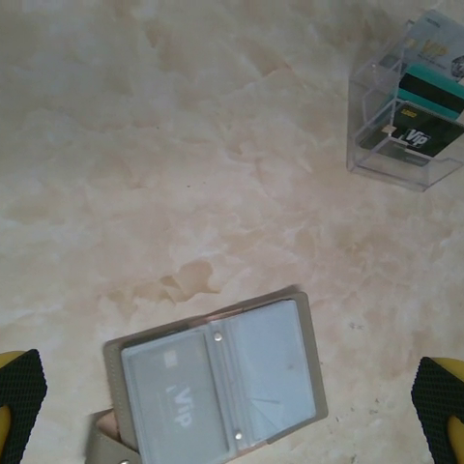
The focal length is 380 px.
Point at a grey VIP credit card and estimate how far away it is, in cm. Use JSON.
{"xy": [170, 401], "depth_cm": 24.8}
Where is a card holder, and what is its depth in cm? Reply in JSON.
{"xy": [214, 377], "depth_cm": 26.4}
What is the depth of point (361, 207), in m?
0.353
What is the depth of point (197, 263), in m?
0.277
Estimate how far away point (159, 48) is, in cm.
28.1
